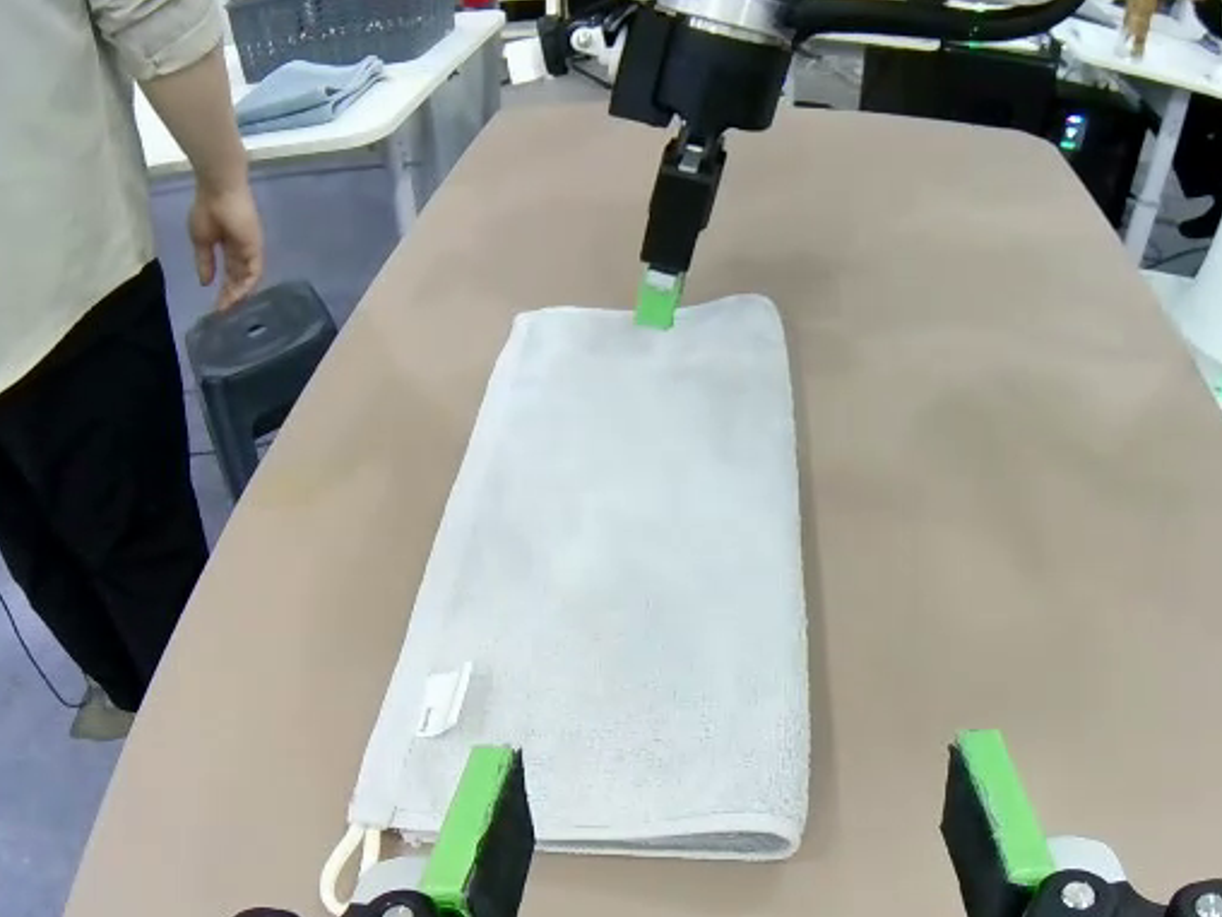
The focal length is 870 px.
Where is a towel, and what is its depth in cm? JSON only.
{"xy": [631, 566], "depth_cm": 40.9}
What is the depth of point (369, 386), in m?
0.502
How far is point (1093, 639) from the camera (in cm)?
39.1
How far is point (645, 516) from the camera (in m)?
0.432
